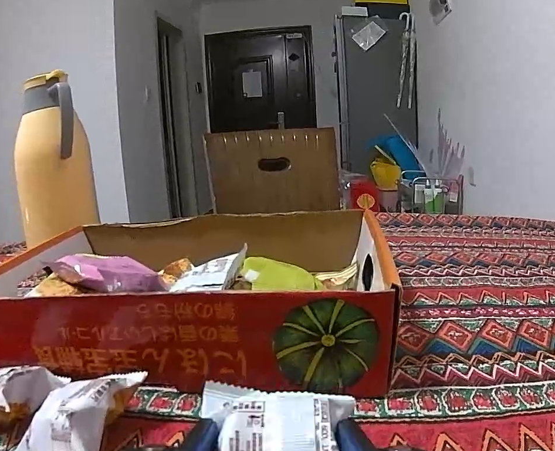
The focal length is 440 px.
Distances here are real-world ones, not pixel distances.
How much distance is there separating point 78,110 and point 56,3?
0.887m

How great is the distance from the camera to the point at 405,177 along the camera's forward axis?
2.612 meters

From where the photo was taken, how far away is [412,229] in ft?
2.147

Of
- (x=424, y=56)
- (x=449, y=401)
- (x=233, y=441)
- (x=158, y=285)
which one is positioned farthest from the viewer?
(x=424, y=56)

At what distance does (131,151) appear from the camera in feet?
9.694

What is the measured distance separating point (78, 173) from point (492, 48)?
1.569 meters

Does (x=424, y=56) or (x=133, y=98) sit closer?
(x=424, y=56)

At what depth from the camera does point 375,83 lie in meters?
2.998

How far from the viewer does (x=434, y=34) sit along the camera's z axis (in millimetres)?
2335

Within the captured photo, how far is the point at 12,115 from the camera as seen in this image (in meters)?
2.767

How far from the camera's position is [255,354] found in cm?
23.8

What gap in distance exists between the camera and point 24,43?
265.0cm

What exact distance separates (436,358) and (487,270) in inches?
9.04

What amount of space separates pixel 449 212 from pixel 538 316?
6.023 ft

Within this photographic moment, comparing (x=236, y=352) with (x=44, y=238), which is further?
(x=44, y=238)

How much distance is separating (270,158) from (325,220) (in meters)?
0.886

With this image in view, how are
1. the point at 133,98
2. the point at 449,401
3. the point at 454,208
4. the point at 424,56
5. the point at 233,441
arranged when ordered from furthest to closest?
the point at 133,98 → the point at 424,56 → the point at 454,208 → the point at 449,401 → the point at 233,441

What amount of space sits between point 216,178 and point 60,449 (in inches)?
44.25

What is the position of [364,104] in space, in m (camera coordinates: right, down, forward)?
(0.613, -0.891, 3.037)

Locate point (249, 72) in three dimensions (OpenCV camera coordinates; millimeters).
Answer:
(-316, -1774, 4798)

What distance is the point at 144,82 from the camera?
317.9 centimetres

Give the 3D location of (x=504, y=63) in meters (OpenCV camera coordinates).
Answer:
(0.829, -0.655, 1.409)

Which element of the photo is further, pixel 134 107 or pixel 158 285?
pixel 134 107
